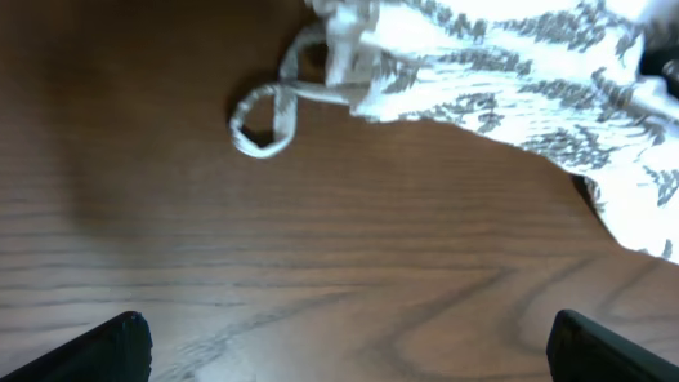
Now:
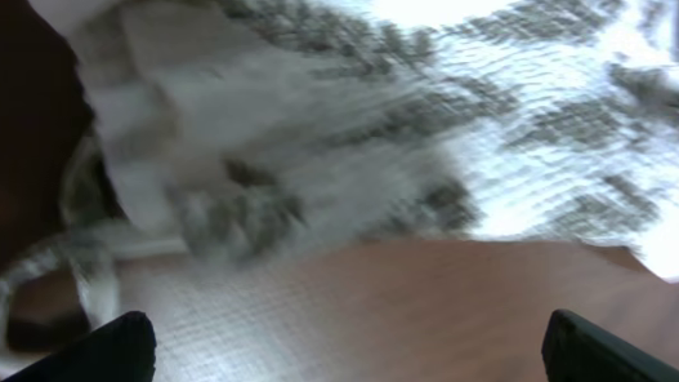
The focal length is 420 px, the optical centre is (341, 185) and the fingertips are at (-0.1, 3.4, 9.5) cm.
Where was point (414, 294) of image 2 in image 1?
[445, 195]
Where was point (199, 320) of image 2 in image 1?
[330, 158]
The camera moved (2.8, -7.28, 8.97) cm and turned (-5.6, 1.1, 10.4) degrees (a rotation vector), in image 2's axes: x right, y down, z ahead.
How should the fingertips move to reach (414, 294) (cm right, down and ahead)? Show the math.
Match in image 1: (445, 195)
Lens distortion: small
Corrected for the turn = (445, 195) rotated by (5.6, -1.1, -10.4) degrees = (433, 136)
Shift in y = 136 − 294 = -158 px
Pixels from centre = 136 − 185 = -49 px
Depth = (focal length × move down − pixels from centre × move ahead) ÷ shift = (420 × (-7.28) − (-49) × 8.97) ÷ (-158) = (-3057.6 − (-439.53)) ÷ (-158) = -2618.07 ÷ (-158) = 16.6 cm
Right of the camera = (x − centre x) × depth ÷ focal length = (414 − 341) × 16.6 ÷ 420 = 2.9 cm
Down from the camera = (y − centre y) × depth ÷ focal length = (294 − 185) × 16.6 ÷ 420 = 4.3 cm
From the fingertips = (right, down, depth) − fingertips = (2.9, 4.3, 16.6) − (-0.1, 3.4, 9.5) = (3.0, 0.9, 7.1) cm
Between the fingers? no
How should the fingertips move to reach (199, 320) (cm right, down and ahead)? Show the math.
Match in image 1: (330, 158)
Lens distortion: small
Corrected for the turn = (330, 158) rotated by (5.6, -1.1, -10.4) degrees = (313, 120)
Shift in y = 120 − 320 = -200 px
Pixels from centre = 120 − 185 = -65 px
Depth = (focal length × move down − pixels from centre × move ahead) ÷ shift = (420 × (-7.28) − (-65) × 8.97) ÷ (-200) = (-3057.6 − (-583.05)) ÷ (-200) = -2474.55 ÷ (-200) = 12.4 cm
Right of the camera = (x − centre x) × depth ÷ focal length = (199 − 341) × 12.4 ÷ 420 = -4.2 cm
Down from the camera = (y − centre y) × depth ÷ focal length = (320 − 185) × 12.4 ÷ 420 = 4.0 cm
From the fingertips = (right, down, depth) − fingertips = (-4.2, 4.0, 12.4) − (-0.1, 3.4, 9.5) = (-4.1, 0.6, 2.9) cm
Between the fingers? no
